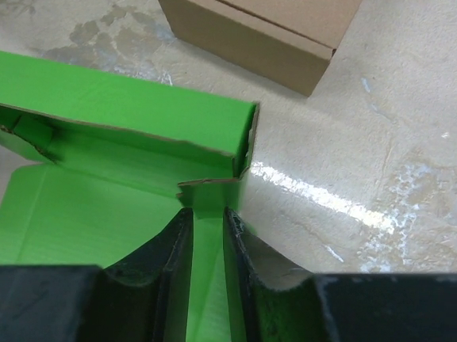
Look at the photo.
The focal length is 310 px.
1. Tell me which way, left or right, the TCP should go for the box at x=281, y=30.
right
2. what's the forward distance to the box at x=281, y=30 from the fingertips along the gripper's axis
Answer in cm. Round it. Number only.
5
